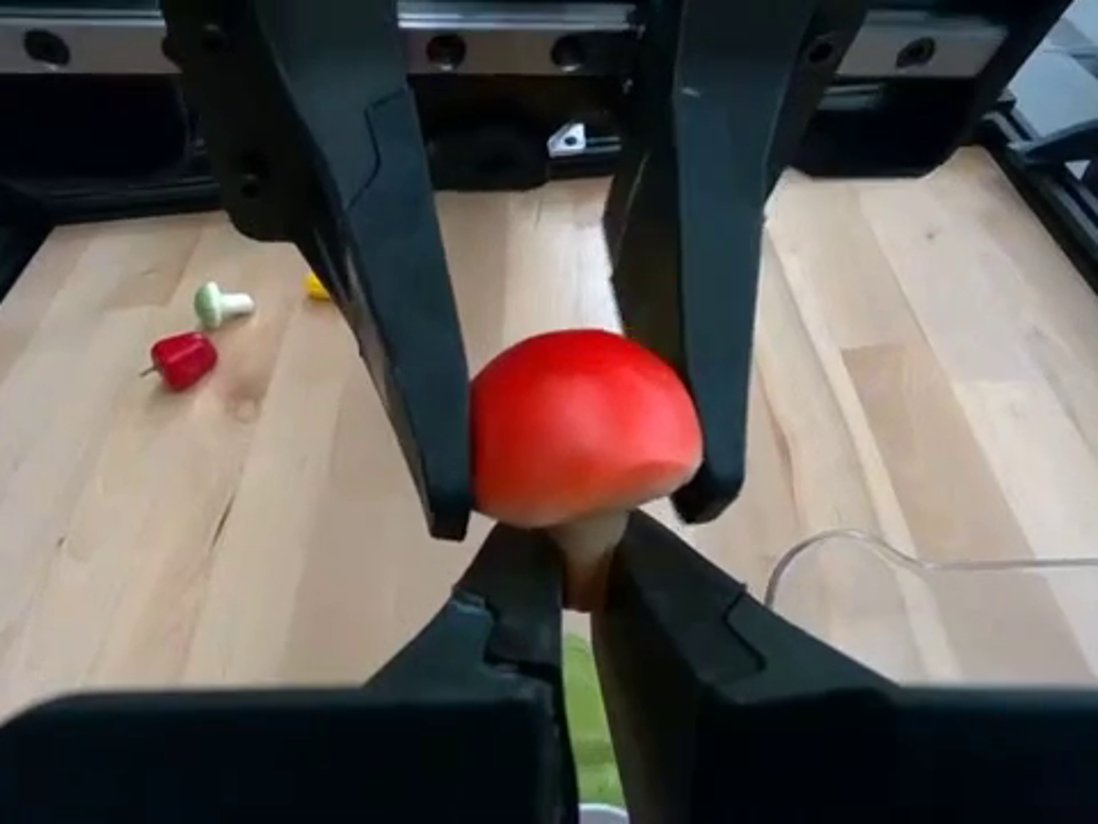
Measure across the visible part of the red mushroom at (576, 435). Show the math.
Actual size ≈ 2.5 cm
Edges: (512, 523), (641, 348)
Apparent size = √((641 - 512)² + (523 - 348)²) = 217 px
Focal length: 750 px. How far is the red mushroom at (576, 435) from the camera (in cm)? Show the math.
Depth = focal length × actual size / apparent size = 750 × 2.5 / 217 = 8.6 cm
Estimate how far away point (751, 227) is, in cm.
9.7
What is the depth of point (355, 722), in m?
0.035
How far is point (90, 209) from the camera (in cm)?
60.4
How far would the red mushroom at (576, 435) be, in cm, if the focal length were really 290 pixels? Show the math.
Depth = focal length × actual size / apparent size = 290 × 2.5 / 217 = 3.3 cm
